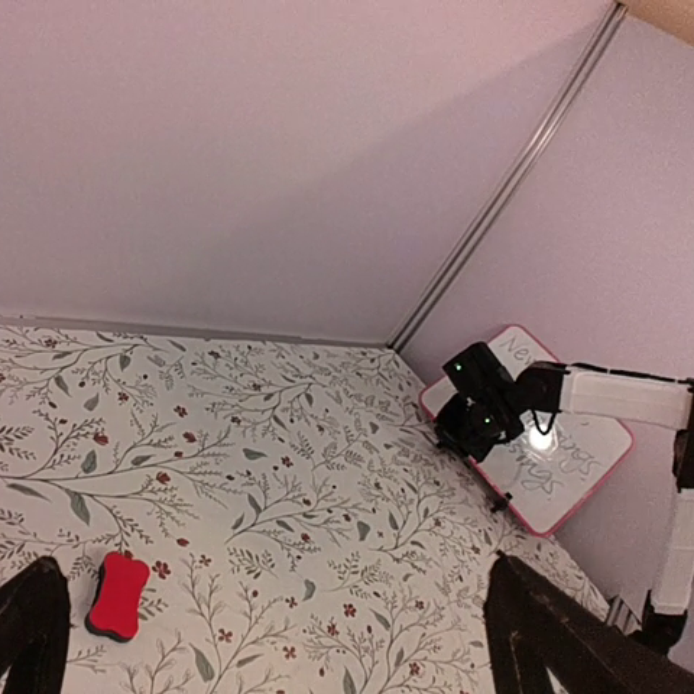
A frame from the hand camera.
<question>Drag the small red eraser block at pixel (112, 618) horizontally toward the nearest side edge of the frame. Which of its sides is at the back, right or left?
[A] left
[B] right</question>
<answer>B</answer>
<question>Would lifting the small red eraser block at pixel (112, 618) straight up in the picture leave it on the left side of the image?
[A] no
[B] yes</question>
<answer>B</answer>
